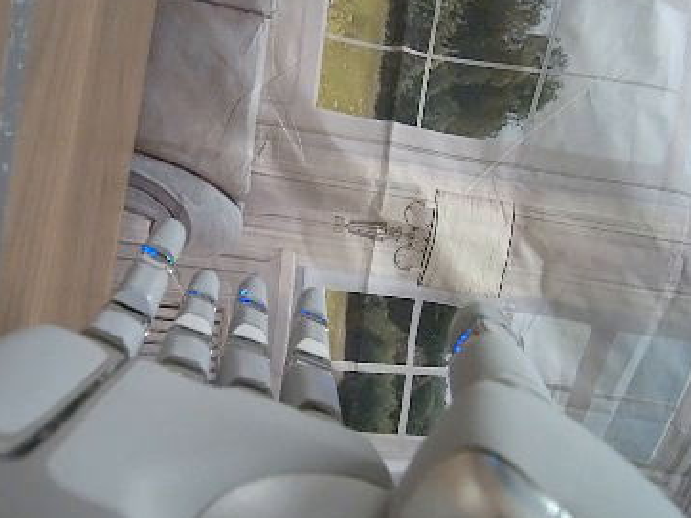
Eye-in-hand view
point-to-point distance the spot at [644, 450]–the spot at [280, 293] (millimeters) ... 549
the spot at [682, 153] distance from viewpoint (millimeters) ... 583
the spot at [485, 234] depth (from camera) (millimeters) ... 564
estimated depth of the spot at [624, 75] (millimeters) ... 549
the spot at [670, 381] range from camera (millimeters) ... 628
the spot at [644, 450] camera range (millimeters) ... 648
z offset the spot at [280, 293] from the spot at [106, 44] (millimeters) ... 202
